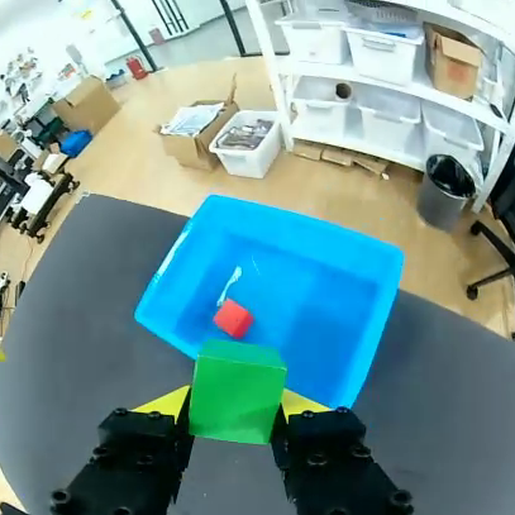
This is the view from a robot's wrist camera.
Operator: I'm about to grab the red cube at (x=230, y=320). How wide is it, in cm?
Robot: Around 3.8 centimeters.
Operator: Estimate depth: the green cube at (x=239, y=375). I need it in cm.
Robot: Around 9.5 centimeters.
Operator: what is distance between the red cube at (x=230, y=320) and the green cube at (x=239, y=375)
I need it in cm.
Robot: Around 18.1 centimeters.
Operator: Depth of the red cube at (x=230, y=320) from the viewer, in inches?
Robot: Around 10.8 inches.
